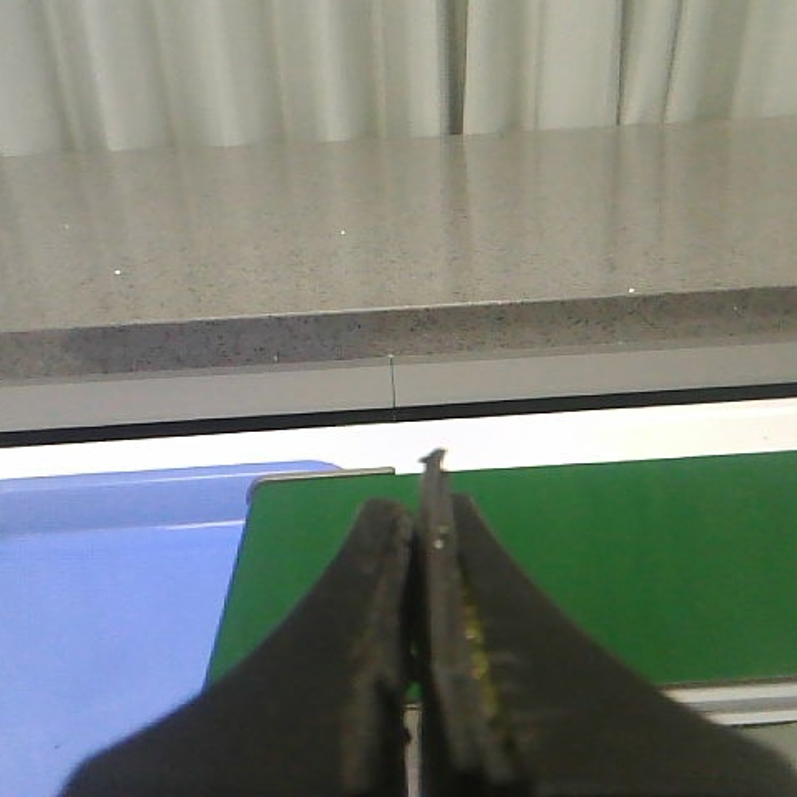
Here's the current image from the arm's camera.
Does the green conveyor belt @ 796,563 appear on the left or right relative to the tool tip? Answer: right
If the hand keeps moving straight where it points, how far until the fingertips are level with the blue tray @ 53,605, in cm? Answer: 28.3 cm
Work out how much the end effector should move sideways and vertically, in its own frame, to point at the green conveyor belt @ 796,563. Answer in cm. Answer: 17.2 cm right / 13.8 cm down
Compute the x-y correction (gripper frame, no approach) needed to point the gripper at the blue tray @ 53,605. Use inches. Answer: 7.6 in left / 8.2 in down
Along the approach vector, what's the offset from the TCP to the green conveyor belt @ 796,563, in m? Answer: 0.211 m
